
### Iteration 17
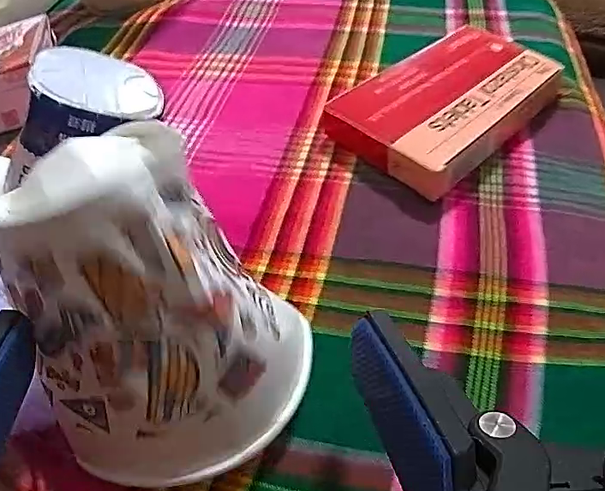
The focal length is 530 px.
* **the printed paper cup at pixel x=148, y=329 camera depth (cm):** 10.3
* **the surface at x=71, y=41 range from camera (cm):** 30.2
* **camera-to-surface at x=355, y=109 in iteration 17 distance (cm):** 20.3

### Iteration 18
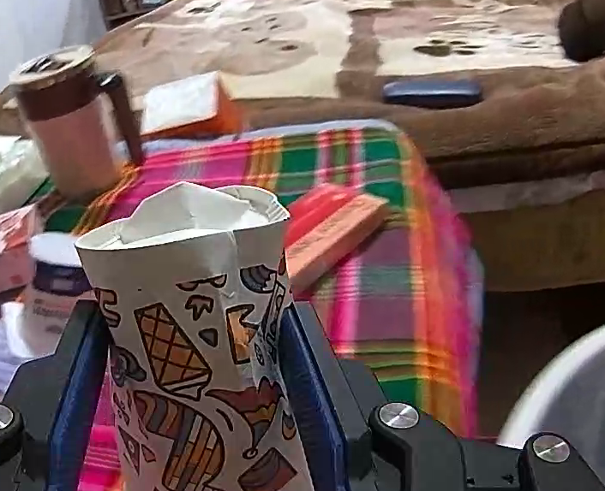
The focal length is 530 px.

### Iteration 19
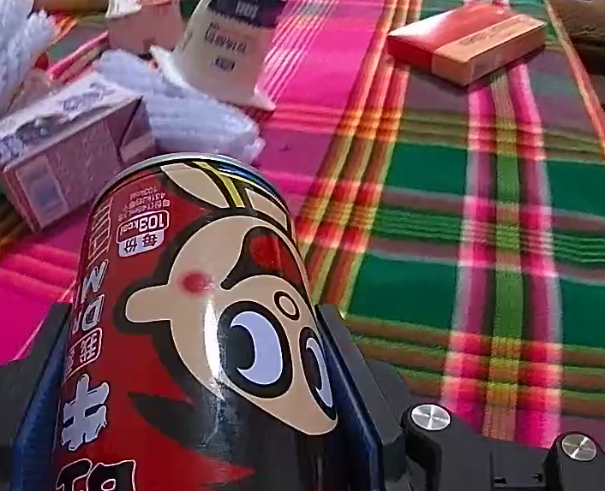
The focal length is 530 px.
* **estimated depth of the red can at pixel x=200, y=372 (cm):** 7.7
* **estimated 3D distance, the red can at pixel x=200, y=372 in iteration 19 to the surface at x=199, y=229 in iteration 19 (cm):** 2.8

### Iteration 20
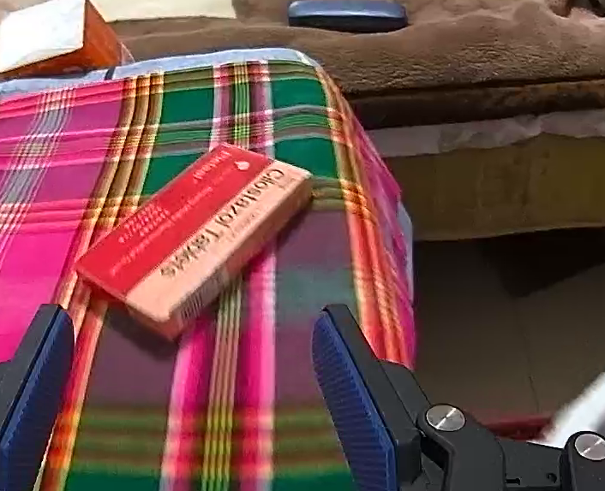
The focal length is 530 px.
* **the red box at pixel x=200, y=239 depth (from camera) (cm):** 22.7
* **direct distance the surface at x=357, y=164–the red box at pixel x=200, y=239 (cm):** 11.6
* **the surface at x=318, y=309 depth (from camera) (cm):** 22.0

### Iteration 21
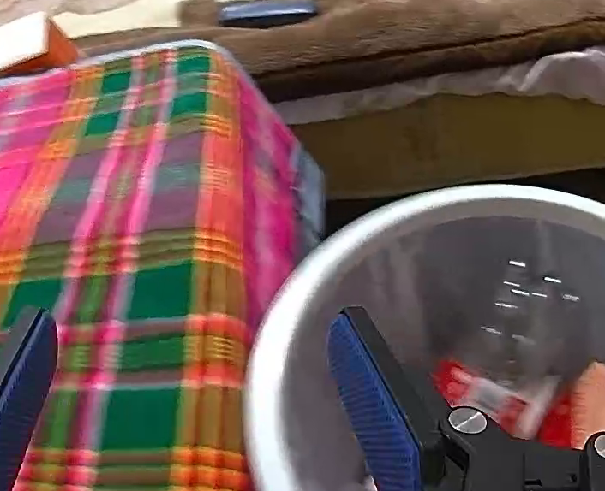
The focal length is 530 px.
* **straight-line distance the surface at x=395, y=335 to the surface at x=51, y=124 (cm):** 32.3
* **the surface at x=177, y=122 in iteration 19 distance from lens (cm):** 22.3
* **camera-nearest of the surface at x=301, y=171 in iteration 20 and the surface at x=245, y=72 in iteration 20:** surface at x=301, y=171 in iteration 20
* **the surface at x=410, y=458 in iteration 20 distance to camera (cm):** 7.8
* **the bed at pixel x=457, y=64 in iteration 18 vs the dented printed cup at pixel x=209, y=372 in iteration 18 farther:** bed
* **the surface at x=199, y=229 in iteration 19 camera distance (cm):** 9.4
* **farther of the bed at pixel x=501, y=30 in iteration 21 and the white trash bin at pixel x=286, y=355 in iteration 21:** bed
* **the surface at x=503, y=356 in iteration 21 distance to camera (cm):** 26.6
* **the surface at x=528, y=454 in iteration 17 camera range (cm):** 7.5
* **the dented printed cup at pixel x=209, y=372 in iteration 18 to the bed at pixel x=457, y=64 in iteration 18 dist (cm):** 82.7
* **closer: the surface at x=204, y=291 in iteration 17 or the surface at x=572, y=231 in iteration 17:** surface at x=204, y=291 in iteration 17
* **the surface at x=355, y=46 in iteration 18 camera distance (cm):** 96.3
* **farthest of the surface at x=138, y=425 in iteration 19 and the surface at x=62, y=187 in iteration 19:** surface at x=62, y=187 in iteration 19
